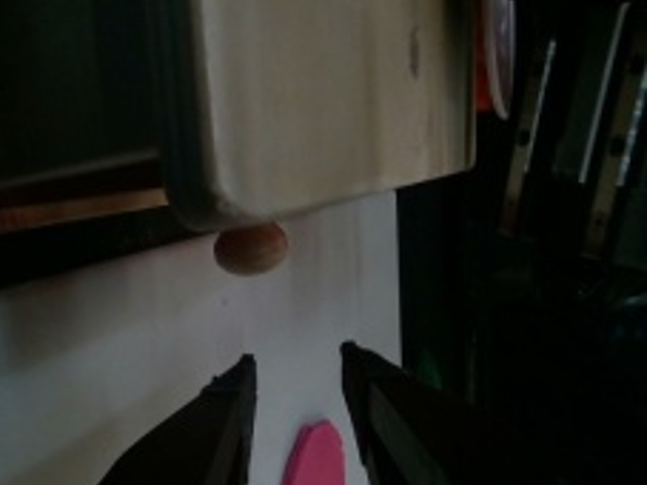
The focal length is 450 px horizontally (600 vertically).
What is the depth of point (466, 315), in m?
0.59
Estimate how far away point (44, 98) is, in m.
0.08
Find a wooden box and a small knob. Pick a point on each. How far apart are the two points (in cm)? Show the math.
Wooden box: pixel (303, 61), depth ≈ 6.5 cm
Small knob: pixel (249, 246), depth ≈ 14.1 cm
Difference across the image ≈ 1.9 cm
Depth difference = 14.1 - 6.5 = 7.6 cm
Straight-line distance = sqrt(difference across the image^2 + depth difference^2) = sqrt(1.9^2 + 7.6^2) = 7.8 cm
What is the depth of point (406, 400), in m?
0.10
